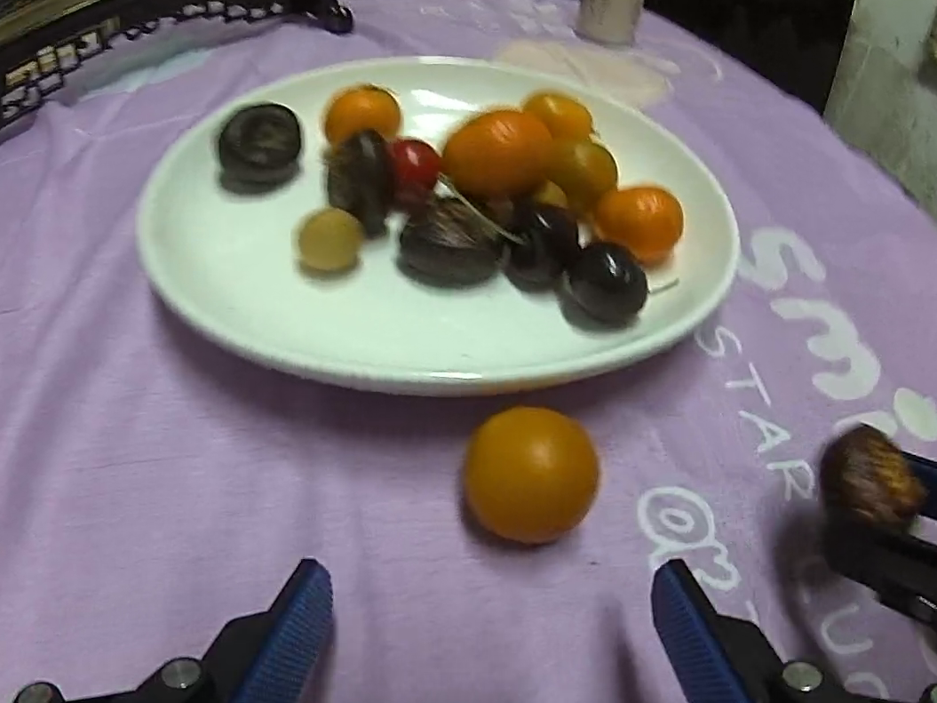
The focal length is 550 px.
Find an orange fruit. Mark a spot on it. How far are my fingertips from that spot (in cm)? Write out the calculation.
Where the fingertips would meet: pixel (488, 565), depth ≈ 13.1 cm
Orange fruit: pixel (531, 462), depth ≈ 13.5 cm
Forward = object depth - fingertip depth = 13.5 - 13.1 = 0.4 cm
Right of the fingertips ≈ 1.1 cm
Down from the fingertips ≈ -2.5 cm
Straight-line distance = √(forward² + right² + down²) = √(0.4² + 1.1² + (-2.5)²) = 2.8 cm
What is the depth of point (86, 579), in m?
0.126
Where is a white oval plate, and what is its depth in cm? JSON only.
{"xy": [220, 258], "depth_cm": 19.4}
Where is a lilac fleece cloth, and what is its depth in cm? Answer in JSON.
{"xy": [27, 478], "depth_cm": 13.6}
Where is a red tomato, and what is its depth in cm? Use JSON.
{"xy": [412, 157], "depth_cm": 21.2}
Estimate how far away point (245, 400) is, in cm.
17.1
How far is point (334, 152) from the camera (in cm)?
19.3
